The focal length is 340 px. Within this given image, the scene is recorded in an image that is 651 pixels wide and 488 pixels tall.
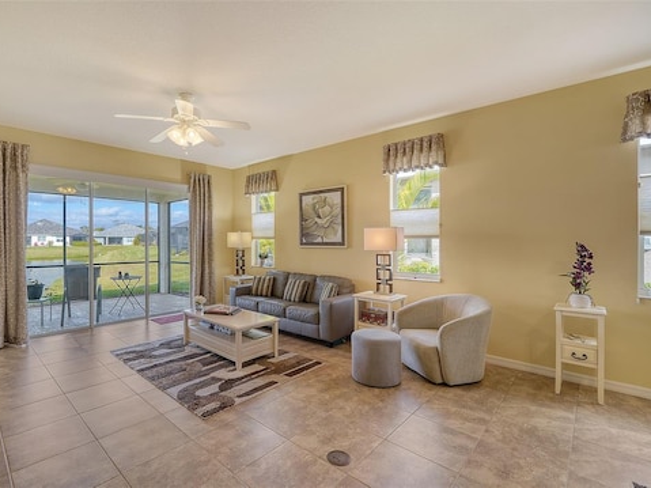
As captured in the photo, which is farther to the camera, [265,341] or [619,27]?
[265,341]

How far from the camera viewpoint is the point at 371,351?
10.7ft

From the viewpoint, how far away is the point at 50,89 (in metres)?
3.02

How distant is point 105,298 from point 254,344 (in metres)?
3.20

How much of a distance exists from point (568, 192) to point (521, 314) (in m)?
1.32

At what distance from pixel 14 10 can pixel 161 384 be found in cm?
313

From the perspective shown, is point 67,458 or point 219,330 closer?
point 67,458

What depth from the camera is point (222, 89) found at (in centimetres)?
323

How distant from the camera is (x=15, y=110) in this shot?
11.5ft

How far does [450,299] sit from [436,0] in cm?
282

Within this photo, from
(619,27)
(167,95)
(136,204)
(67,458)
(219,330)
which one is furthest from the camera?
(136,204)

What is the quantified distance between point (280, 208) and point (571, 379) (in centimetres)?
450

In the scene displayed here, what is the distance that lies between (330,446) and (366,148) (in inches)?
151

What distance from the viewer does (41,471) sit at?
72.6 inches

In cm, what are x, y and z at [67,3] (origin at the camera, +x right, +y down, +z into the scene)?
(-167, -155, 196)

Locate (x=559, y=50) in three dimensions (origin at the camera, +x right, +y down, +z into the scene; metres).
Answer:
(1.85, -1.56, 2.98)

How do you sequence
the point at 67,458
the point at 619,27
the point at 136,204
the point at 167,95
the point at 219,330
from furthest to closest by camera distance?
the point at 136,204
the point at 219,330
the point at 167,95
the point at 619,27
the point at 67,458

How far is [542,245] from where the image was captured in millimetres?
3764

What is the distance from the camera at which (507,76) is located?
3363 mm

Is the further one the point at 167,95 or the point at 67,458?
the point at 167,95

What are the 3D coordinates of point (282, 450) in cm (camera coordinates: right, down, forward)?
(-31, 138, 222)

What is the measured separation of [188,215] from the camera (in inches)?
238

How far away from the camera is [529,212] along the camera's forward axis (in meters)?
3.82
